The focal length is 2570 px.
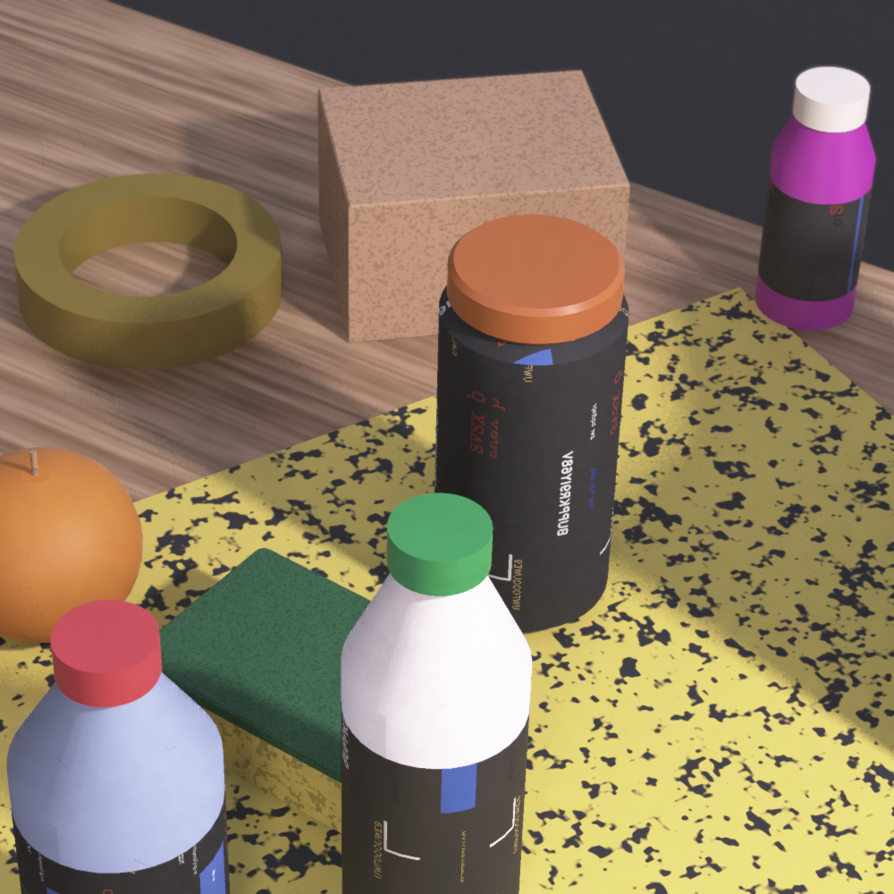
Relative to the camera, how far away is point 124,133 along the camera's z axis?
47.63 inches

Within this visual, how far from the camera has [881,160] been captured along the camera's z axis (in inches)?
91.87

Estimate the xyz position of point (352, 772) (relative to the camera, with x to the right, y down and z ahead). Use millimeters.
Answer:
(-28, 98, 769)

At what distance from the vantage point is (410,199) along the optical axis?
1045mm

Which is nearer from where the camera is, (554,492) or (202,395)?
(554,492)

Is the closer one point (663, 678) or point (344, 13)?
point (663, 678)

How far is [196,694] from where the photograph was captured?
871mm

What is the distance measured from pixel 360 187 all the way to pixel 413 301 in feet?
0.183

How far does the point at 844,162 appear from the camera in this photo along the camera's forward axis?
1.047m

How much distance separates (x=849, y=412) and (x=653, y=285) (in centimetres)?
11.7

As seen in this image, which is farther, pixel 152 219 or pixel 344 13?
pixel 344 13

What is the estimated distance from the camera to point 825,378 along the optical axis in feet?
3.507

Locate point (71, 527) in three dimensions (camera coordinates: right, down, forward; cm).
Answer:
(-13.1, 2.8, 89.5)

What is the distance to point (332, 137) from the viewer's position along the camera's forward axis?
3.547ft

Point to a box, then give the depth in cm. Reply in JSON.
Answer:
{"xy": [451, 182], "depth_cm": 105.5}

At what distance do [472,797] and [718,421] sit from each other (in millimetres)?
325

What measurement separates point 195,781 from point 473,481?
20.8cm

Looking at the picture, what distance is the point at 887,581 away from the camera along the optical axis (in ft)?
3.182
